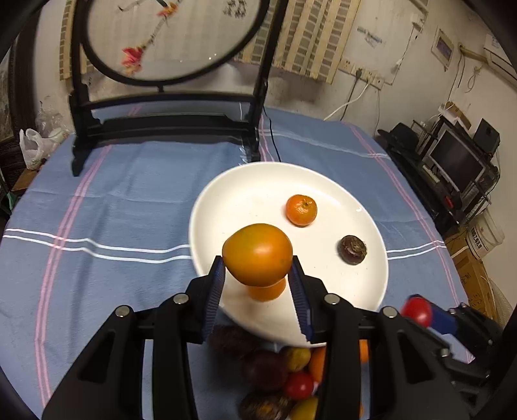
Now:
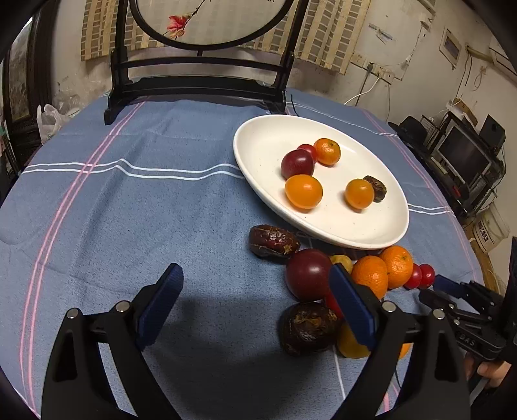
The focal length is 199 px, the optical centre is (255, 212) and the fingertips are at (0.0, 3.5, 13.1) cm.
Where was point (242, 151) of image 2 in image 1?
[201, 229]
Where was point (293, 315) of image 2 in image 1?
[246, 405]
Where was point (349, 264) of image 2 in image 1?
[306, 357]
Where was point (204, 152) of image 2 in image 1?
[167, 221]
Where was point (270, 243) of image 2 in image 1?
[229, 346]
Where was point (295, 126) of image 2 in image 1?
[268, 175]
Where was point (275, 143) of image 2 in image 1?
[245, 203]
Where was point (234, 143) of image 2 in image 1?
[192, 221]
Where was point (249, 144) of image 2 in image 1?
[212, 213]
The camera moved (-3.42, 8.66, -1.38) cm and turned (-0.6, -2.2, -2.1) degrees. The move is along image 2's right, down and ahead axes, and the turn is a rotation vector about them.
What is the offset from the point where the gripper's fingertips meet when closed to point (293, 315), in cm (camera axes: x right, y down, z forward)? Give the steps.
In image 1: (246, 405)
Lens distortion: too large to triangulate
Depth: about 12.4 cm
Right of the camera: about 2.7 cm
Down from the camera: about 7.2 cm
Offset = (right, down, depth) - fingertips = (2.7, 7.2, 12.4) - (0.0, 3.5, 13.1) = (2.7, 3.7, -0.7) cm
If I closed now, would that point be between the fingertips? no
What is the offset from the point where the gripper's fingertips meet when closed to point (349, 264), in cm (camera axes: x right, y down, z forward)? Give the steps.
In image 1: (306, 357)
Lens distortion: too large to triangulate
Depth: about 15.5 cm
Right of the camera: about 8.1 cm
Down from the camera: about 4.5 cm
Offset = (right, down, depth) - fingertips = (8.1, 4.5, 15.5) - (0.0, 3.5, 13.1) = (8.1, 1.0, 2.4) cm
If I closed now, would that point be between the fingertips? no
